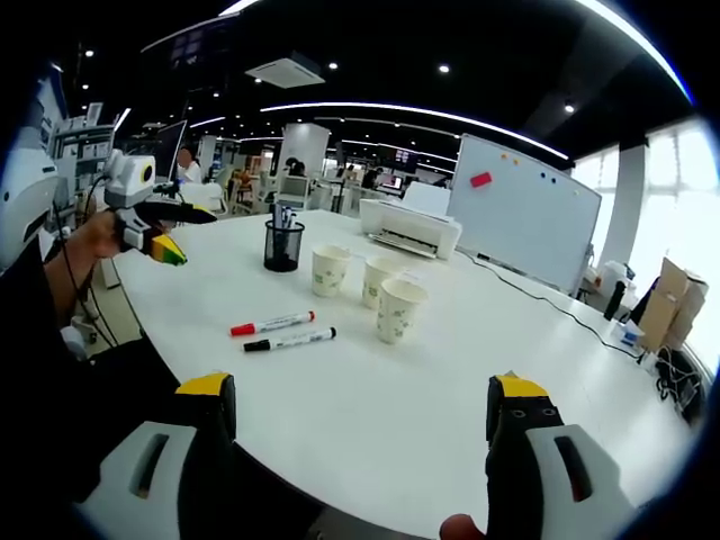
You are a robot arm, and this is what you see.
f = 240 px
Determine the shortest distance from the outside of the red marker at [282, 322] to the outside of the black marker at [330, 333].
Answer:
2.7 centimetres
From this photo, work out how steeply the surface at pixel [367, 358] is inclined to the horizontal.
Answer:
0°
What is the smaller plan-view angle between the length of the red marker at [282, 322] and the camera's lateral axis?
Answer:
41°
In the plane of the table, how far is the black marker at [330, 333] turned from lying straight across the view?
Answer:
35°
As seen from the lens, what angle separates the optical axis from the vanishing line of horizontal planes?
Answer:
21°
